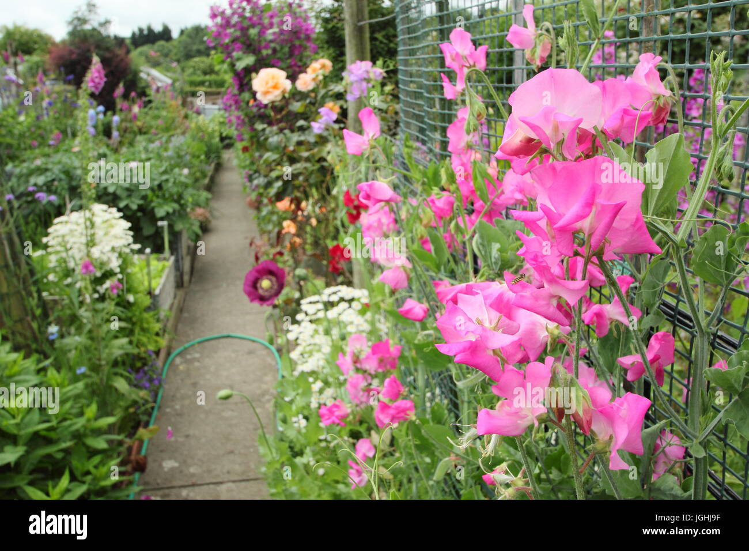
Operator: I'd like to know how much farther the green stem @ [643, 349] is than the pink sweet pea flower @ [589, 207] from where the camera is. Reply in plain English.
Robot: The green stem @ [643, 349] is 6.7 cm farther back.
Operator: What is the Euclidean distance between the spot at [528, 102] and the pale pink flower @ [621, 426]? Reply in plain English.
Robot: roughly 13.7 cm
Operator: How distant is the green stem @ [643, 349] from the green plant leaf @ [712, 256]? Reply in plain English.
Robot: They're about 5.3 cm apart.
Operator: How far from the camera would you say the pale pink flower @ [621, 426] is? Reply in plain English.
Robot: Looks like 40.4 cm.
